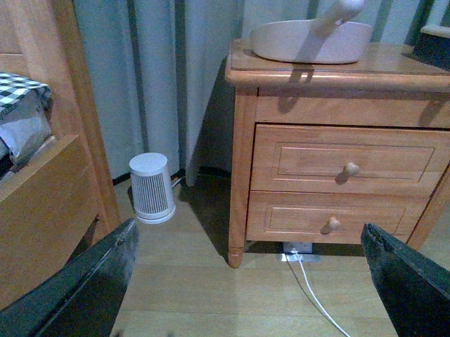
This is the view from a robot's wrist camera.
Query: Tell me if the small white fan heater is wider than 21 centimetres. Answer yes or no.
Result: No.
Query: How far back from the lens is the dustpan, in centimetres?
Result: 45 centimetres.
Query: Tell me the distance between the small white fan heater at (x=152, y=187) and the dustpan at (x=309, y=41). (Unit: centimetres)
Result: 56 centimetres.
Query: So how far away from us is the small white fan heater in this picture, in centimetres?
Result: 81 centimetres.
Query: What's the real length of the small white fan heater, longest dimension, in centimetres?
Result: 22 centimetres.
